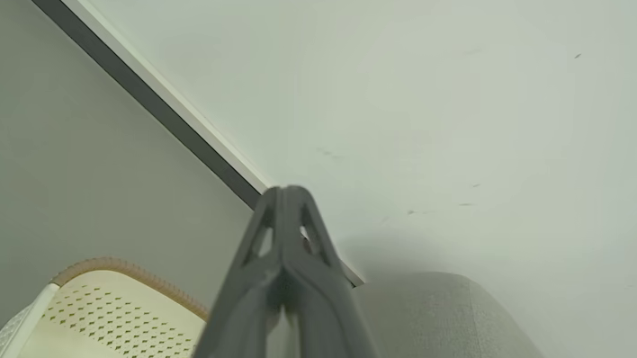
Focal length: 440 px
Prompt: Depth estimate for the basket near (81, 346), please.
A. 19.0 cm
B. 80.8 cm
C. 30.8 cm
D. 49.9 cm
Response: D. 49.9 cm

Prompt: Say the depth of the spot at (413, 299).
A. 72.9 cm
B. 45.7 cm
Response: A. 72.9 cm

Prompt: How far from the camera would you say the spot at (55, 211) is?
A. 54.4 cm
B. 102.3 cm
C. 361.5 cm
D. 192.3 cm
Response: A. 54.4 cm

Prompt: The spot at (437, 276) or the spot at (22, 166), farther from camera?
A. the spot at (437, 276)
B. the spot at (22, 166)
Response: A. the spot at (437, 276)

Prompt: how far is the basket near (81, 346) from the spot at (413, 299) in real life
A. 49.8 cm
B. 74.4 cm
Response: A. 49.8 cm

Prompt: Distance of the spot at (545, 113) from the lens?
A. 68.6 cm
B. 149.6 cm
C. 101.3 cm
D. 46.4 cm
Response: A. 68.6 cm

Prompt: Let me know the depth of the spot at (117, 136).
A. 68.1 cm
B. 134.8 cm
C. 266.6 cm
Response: A. 68.1 cm

